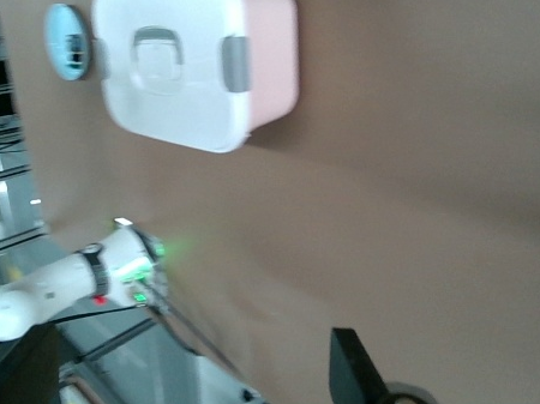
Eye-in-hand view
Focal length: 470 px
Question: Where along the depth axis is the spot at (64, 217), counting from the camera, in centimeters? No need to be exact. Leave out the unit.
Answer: 145

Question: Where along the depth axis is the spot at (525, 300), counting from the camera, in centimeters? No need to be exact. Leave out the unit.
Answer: 56

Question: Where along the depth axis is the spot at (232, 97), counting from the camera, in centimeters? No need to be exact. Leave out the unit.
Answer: 55

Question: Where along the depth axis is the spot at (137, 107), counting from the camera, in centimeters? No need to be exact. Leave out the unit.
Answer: 70

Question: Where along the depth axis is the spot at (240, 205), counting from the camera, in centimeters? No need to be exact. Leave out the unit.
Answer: 85

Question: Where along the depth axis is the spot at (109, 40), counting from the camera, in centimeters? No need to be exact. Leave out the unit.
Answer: 70

